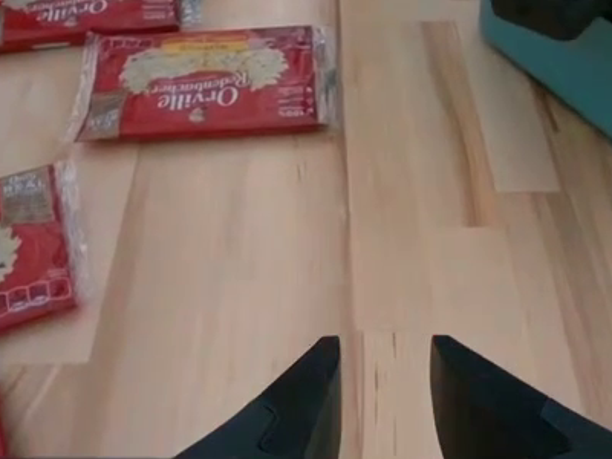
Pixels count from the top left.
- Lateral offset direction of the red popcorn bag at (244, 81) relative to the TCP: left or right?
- The answer is left.
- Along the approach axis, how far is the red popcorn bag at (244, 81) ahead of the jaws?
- Around 269 mm to go.
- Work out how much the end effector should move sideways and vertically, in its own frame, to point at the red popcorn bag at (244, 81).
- It's 79 mm left and 58 mm up in the gripper's frame.
